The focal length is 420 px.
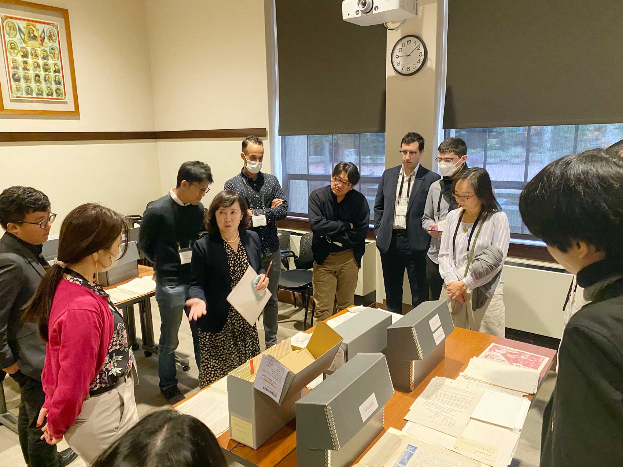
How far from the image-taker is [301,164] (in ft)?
15.5

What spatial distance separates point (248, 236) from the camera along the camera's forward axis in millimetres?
2270

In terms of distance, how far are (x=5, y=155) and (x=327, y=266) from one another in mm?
3502

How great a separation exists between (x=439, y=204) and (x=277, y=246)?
128 centimetres

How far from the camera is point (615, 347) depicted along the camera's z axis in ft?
2.36

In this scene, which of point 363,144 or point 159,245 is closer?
point 159,245

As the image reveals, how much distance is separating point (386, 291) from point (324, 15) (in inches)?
105

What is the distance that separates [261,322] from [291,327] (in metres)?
0.37

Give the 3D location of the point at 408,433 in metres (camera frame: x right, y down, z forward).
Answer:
(0.32, 0.66, 1.40)

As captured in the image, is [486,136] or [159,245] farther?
[486,136]

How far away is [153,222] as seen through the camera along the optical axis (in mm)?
2479

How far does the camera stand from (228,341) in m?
2.17

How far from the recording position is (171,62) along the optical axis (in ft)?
17.1

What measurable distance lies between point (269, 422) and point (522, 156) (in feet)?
10.1

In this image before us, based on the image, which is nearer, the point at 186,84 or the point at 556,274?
the point at 556,274

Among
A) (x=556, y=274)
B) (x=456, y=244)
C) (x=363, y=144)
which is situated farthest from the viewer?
(x=363, y=144)

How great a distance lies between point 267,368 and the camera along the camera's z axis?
4.25ft

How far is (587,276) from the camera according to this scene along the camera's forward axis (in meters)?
0.85

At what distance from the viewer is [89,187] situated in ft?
16.3

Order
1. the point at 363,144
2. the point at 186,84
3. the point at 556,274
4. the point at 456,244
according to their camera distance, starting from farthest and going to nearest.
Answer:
the point at 186,84
the point at 363,144
the point at 556,274
the point at 456,244

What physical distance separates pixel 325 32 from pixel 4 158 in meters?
3.43

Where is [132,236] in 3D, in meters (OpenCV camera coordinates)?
(-1.87, 0.03, 4.41)

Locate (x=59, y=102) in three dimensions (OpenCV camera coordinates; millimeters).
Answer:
(-2741, -1425, 4609)
